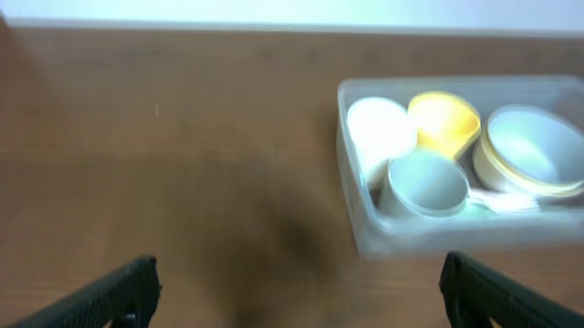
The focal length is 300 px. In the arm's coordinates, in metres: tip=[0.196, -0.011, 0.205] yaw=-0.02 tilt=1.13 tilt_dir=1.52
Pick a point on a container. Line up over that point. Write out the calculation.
Container: pixel (479, 229)
Where the gripper would land: below the picture
Offset right in the picture ≈ 0.171 m
Offset up in the picture ≈ 0.085 m
Picture right, in the arm's axes = (cos(yaw), sin(yaw)) = (cos(-0.02), sin(-0.02)) = (1.000, -0.020)
Picture up, in the arm's axes = (-sin(yaw), cos(yaw)) = (0.020, 1.000)
Move = offset right * picture right + offset up * picture up = 0.171 * (1.000, -0.020) + 0.085 * (0.020, 1.000) = (0.173, 0.082) m
New position = tip + move = (0.196, -0.011) + (0.173, 0.082) = (0.369, 0.071) m
Distance to move = sqrt(0.173^2 + 0.082^2) = 0.191 m
Lined up to begin with (within 0.02 m)? 0.191 >= 0.02, so no
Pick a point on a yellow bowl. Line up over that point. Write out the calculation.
Yellow bowl: pixel (447, 118)
Where the gripper would land: below the picture
Offset right in the picture ≈ 0.189 m
Offset up in the picture ≈ 0.229 m
Picture right, in the arm's axes = (cos(yaw), sin(yaw)) = (cos(-0.02), sin(-0.02)) = (1.000, -0.020)
Picture up, in the arm's axes = (-sin(yaw), cos(yaw)) = (0.020, 1.000)
Move = offset right * picture right + offset up * picture up = 0.189 * (1.000, -0.020) + 0.229 * (0.020, 1.000) = (0.194, 0.225) m
New position = tip + move = (0.196, -0.011) + (0.194, 0.225) = (0.390, 0.214) m
Distance to move = sqrt(0.194^2 + 0.225^2) = 0.297 m
Lined up to begin with (within 0.02 m)? 0.297 >= 0.02, so no
